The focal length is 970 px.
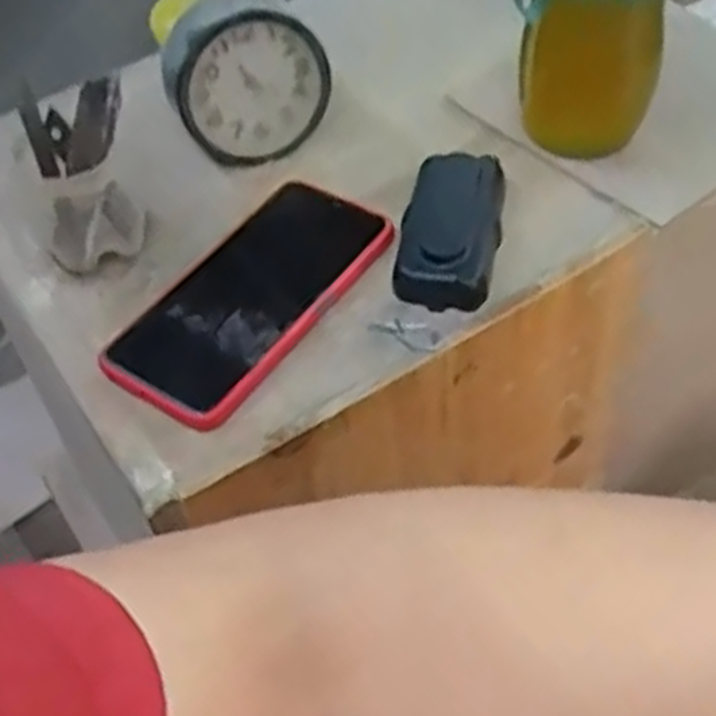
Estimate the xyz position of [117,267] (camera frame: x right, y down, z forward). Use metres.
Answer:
(-0.131, -0.049, 0.531)

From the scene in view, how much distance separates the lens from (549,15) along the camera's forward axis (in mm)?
499

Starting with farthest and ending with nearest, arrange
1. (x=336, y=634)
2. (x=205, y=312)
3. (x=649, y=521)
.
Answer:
(x=205, y=312), (x=649, y=521), (x=336, y=634)

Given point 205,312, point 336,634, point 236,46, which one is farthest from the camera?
point 236,46

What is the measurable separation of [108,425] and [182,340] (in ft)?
0.187

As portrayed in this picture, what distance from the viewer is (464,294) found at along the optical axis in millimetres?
504

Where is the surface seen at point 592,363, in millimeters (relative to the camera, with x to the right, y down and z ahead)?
(138, 3, 568)

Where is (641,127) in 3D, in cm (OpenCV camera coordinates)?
(16.8, -13.7, 57.1)

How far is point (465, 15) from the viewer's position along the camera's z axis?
657 millimetres

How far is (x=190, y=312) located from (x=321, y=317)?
6.7 centimetres

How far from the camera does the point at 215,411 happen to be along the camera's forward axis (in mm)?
463

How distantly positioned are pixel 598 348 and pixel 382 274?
5.41 inches

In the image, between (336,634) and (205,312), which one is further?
(205,312)

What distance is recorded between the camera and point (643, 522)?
0.911ft

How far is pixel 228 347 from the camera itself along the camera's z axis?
1.578 feet

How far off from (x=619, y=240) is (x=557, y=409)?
0.114 metres

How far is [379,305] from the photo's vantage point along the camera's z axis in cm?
51.5

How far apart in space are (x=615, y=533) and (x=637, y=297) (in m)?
0.308

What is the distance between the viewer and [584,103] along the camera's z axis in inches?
21.17

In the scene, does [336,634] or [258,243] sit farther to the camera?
[258,243]

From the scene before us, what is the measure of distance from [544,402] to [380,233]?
137 mm

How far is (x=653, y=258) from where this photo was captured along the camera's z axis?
0.537 metres

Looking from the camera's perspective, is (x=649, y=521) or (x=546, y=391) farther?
(x=546, y=391)
